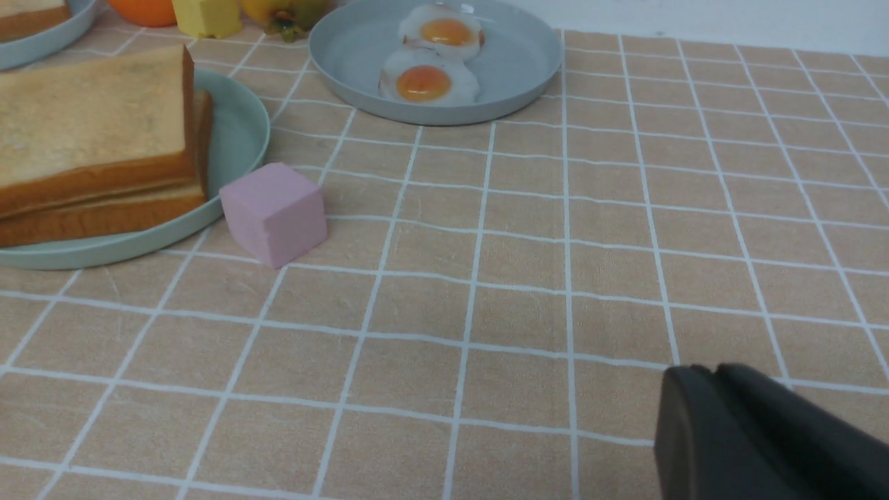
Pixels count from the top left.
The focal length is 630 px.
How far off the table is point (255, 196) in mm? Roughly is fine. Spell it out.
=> thirty-four millimetres
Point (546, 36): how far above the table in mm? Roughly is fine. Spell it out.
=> fifteen millimetres
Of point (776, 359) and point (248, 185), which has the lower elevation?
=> point (776, 359)
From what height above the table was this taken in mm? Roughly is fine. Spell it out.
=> two hundred twenty-eight millimetres
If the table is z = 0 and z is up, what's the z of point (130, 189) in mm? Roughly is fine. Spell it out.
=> thirty millimetres
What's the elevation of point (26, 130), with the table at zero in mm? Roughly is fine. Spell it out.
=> forty-two millimetres
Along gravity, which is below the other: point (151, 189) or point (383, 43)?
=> point (383, 43)
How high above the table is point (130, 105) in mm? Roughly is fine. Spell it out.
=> forty-seven millimetres
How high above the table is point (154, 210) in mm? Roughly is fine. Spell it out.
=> sixteen millimetres
